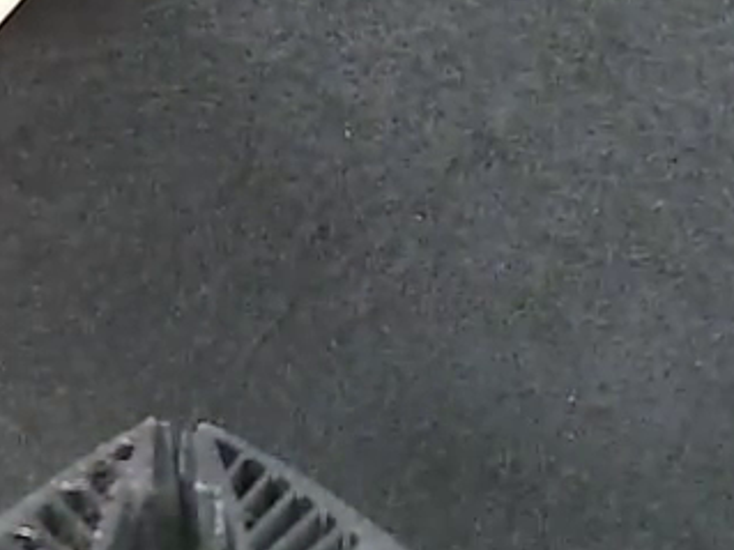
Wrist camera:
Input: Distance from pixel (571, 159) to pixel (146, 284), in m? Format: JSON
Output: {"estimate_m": 0.085}
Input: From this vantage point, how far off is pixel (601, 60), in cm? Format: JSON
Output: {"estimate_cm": 21.6}
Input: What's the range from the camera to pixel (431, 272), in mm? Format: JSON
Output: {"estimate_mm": 197}
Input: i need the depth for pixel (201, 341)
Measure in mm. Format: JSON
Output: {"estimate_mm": 187}
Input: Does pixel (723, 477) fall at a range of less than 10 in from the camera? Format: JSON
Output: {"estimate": true}
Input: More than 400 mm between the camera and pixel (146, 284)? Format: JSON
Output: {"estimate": false}
